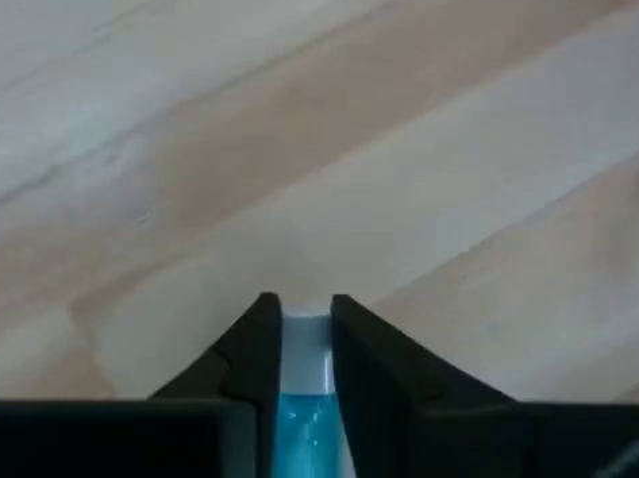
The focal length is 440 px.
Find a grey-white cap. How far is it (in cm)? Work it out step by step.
Position in the image: (307, 335)
Edges: (307, 316), (307, 394)
Apparent size = 394 - 316 = 78 px
Physical size ~ 1.8 cm
Distance from the camera = focal length * physical size / apparent size = 440 * 1.8 / 78 = 10.2 cm
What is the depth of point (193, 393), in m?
0.061
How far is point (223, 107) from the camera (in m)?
0.127
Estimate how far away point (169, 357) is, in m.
0.126
